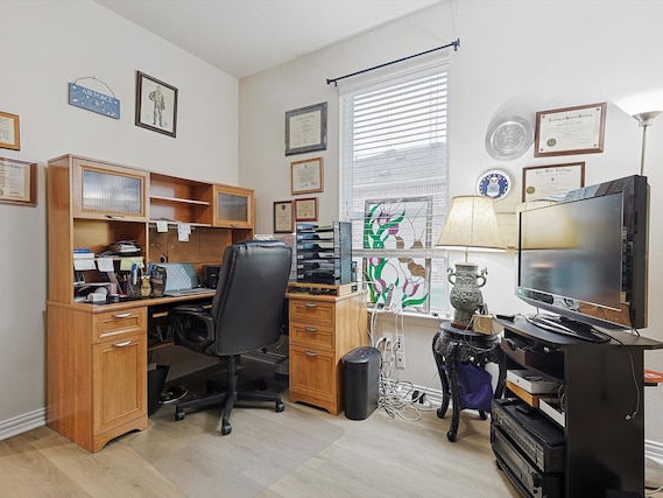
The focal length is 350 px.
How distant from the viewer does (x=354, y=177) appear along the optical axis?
2.92 m

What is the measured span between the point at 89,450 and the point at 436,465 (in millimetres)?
1846

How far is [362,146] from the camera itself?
113 inches

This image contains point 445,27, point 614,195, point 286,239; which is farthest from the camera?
point 286,239

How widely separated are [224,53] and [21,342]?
8.86ft

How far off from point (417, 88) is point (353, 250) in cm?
132

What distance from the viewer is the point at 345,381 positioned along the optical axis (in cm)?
226

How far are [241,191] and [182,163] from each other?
57 centimetres

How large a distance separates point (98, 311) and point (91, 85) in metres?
1.66

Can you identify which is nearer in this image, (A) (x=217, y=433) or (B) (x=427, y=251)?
(A) (x=217, y=433)

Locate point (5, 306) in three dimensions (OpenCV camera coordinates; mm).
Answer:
(-1932, 338, 2059)

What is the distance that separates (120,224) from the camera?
8.37ft

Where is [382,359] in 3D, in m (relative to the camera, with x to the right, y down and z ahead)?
(0.40, 0.86, 2.70)

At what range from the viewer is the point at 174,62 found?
3.02 m

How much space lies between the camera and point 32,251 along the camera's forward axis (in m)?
2.16

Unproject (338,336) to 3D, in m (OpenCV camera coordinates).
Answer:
(0.05, 0.58, 2.31)

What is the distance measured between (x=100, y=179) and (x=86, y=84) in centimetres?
79

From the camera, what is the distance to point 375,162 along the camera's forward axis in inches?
111

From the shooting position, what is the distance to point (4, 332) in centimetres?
205

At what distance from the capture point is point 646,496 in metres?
1.57

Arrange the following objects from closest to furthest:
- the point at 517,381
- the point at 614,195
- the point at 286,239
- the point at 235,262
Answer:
1. the point at 614,195
2. the point at 517,381
3. the point at 235,262
4. the point at 286,239

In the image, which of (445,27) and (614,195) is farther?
(445,27)

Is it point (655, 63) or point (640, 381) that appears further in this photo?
point (655, 63)
